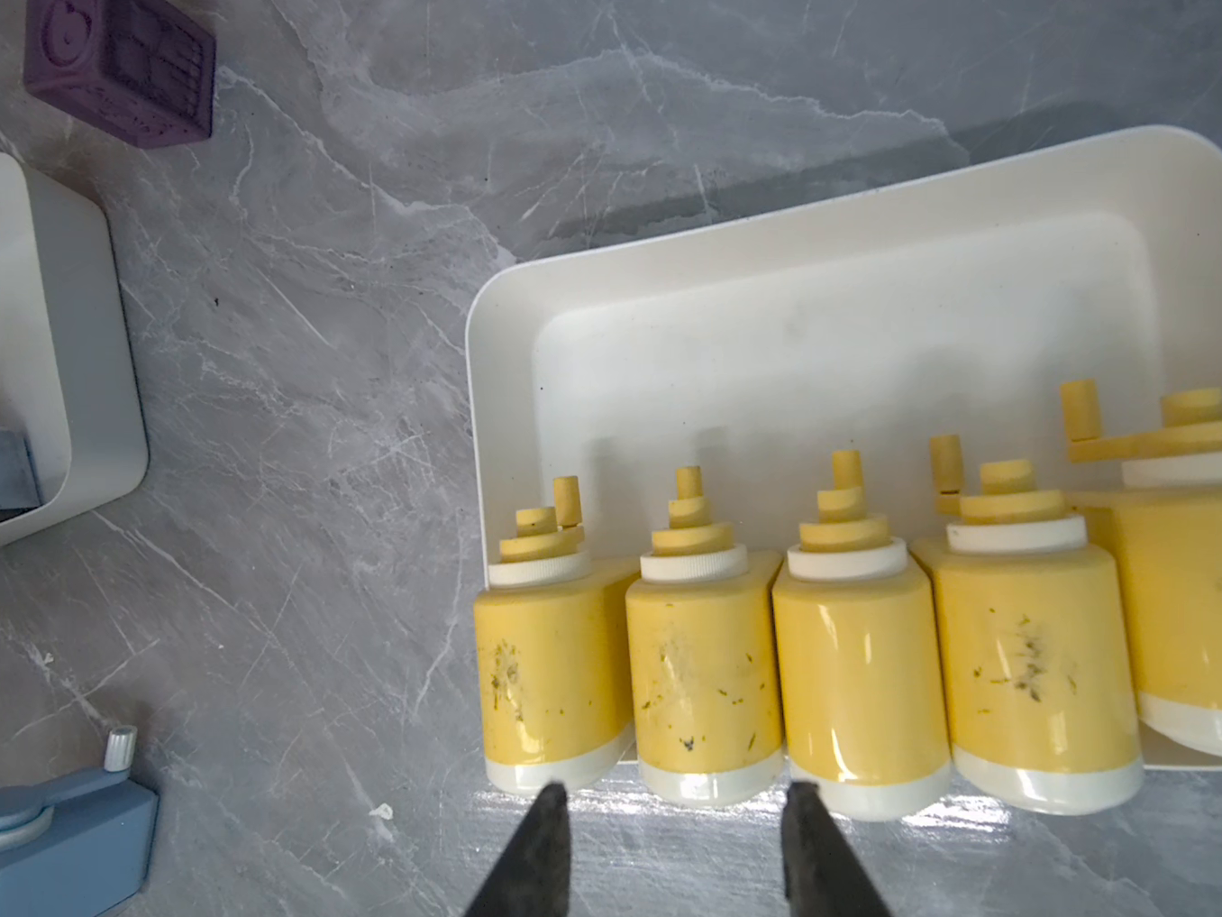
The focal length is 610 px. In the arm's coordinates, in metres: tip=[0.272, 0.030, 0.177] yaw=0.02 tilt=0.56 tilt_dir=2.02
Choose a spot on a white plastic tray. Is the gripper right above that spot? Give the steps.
White plastic tray: pixel (880, 319)
Going straight down, the gripper lands at: (757, 667)
Error right in the picture ≈ 0.040 m
Error up in the picture ≈ 0.115 m
Picture right, in the arm's axes = (cos(yaw), sin(yaw)) = (cos(0.02), sin(0.02)) = (1.000, 0.020)
Picture up, in the arm's axes = (-sin(yaw), cos(yaw)) = (-0.020, 1.000)
Move = error right · picture right + error up · picture up = 0.040 · (1.000, 0.020) + 0.115 · (-0.020, 1.000) = (0.038, 0.116) m
Goal = tip + move = (0.272, 0.030) + (0.038, 0.116) = (0.310, 0.146) m
Distance to move = √(0.038² + 0.116²) = 0.122 m
Lined up (within 0.02 m)? 0.122 ≥ 0.02, so no
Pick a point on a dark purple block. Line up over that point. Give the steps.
Dark purple block: pixel (116, 57)
Going straight down, the gripper lands at: (757, 667)
Error right in the picture ≈ -0.325 m
Error up in the picture ≈ 0.252 m
Picture right, in the arm's axes = (cos(yaw), sin(yaw)) = (cos(0.02), sin(0.02)) = (1.000, 0.020)
Picture up, in the arm's axes = (-sin(yaw), cos(yaw)) = (-0.020, 1.000)
Move = error right · picture right + error up · picture up = -0.325 · (1.000, 0.020) + 0.252 · (-0.020, 1.000) = (-0.330, 0.245) m
Goal = tip + move = (0.272, 0.030) + (-0.330, 0.245) = (-0.058, 0.275) m
Distance to move = √((-0.330)² + 0.245²) = 0.411 m
Lined up already (within 0.02 m)? 0.411 ≥ 0.02, so no
